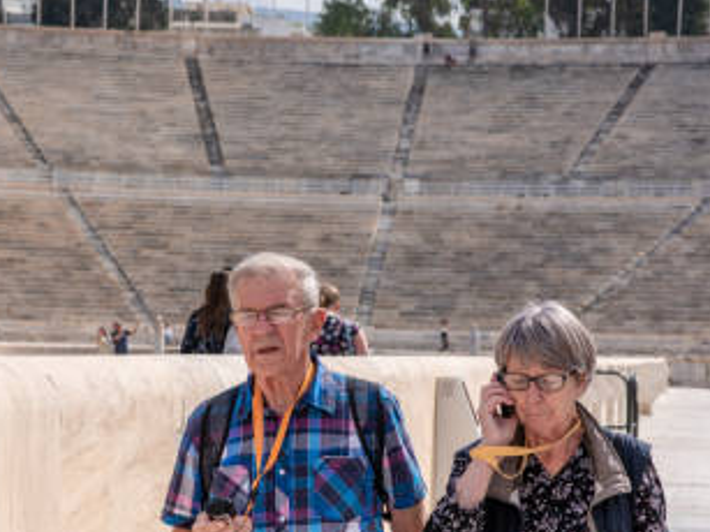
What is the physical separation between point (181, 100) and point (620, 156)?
1748 cm

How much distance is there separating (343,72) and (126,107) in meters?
9.52

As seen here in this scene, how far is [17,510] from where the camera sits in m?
4.08

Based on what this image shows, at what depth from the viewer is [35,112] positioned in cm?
6005

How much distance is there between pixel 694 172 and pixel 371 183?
11.3 m

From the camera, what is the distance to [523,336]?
3.49 m

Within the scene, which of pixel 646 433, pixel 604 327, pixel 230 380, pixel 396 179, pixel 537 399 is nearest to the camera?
pixel 537 399

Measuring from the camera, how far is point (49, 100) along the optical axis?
6123 cm

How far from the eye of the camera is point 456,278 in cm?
5101

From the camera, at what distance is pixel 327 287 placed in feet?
24.3

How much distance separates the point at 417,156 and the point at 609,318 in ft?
43.6

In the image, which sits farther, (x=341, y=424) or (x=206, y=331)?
(x=206, y=331)

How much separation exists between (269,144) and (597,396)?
42.5 metres

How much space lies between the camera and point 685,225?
5263cm

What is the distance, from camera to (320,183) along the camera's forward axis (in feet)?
187

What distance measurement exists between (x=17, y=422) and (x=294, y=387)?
0.86 metres

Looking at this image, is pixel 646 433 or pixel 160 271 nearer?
pixel 646 433

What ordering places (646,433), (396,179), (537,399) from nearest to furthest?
(537,399), (646,433), (396,179)

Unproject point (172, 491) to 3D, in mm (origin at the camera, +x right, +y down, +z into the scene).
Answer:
(-430, 531, 3695)

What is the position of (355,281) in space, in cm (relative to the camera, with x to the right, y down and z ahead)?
(0, 48, 5084)

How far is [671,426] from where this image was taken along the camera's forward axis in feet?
82.1

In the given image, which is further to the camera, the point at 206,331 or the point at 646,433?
the point at 646,433

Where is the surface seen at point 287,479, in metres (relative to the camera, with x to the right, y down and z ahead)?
(-0.15, 0.49, 3.59)
